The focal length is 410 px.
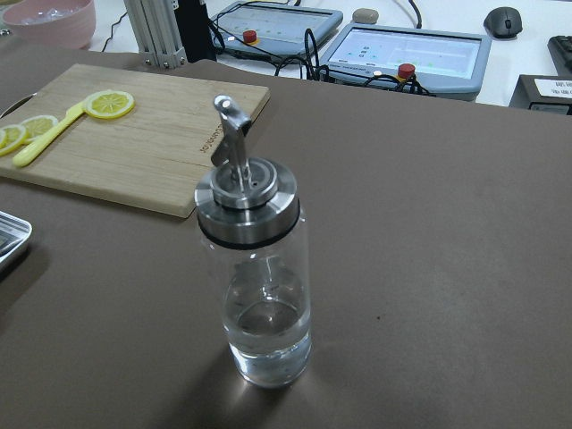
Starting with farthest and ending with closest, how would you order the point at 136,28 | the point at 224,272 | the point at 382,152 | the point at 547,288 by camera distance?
the point at 136,28 > the point at 382,152 > the point at 547,288 > the point at 224,272

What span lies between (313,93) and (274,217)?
16.35 inches

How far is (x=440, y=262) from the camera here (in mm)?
364

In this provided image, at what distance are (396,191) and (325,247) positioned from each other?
104mm

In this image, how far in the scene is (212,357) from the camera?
31.6 centimetres

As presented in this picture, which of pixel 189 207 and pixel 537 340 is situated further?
pixel 189 207

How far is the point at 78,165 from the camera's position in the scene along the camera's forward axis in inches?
18.41

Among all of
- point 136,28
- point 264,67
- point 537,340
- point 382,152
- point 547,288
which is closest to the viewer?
point 537,340

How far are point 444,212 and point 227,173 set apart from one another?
10.89 inches

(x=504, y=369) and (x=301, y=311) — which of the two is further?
(x=504, y=369)

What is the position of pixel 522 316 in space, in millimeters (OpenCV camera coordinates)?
(184, 81, 323)

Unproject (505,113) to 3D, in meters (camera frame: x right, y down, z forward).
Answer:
(0.269, -0.123, 0.509)

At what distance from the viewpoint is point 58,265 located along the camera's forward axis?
0.387 m

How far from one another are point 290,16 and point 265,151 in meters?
0.598

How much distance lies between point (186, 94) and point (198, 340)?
357 millimetres

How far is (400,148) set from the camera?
476mm

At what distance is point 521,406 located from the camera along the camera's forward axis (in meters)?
0.278

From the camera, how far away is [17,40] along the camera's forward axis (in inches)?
30.45

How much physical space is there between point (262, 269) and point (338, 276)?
167mm

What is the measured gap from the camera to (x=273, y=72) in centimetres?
82.9

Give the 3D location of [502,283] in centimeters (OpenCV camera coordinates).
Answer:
(18.0, 5.9, 34.5)

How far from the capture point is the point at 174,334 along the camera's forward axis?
13.03 inches

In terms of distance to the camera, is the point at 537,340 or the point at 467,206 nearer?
the point at 537,340
